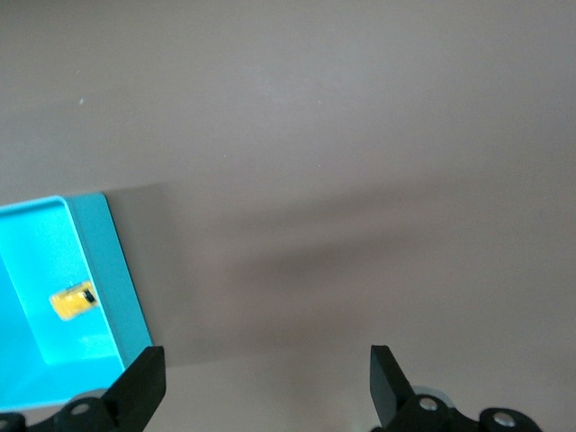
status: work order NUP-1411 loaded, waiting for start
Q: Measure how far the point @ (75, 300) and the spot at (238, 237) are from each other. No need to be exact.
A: The distance from the point @ (75, 300) to the spot at (238, 237) is 300 millimetres.
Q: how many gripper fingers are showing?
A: there are two gripper fingers showing.
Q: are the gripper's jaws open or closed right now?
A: open
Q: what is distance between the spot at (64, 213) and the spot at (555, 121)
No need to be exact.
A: In the real scene, the spot at (64, 213) and the spot at (555, 121) are separated by 767 millimetres, point to point.
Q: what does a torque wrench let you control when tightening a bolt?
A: how much turning force is applied
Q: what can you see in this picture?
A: a blue bin, a small yellow object, black gripper fingers, a grey surface
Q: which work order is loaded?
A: the loaded work order is NUP-1411.
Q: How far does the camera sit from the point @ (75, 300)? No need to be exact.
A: The camera's distance to the point @ (75, 300) comes out to 585 millimetres.
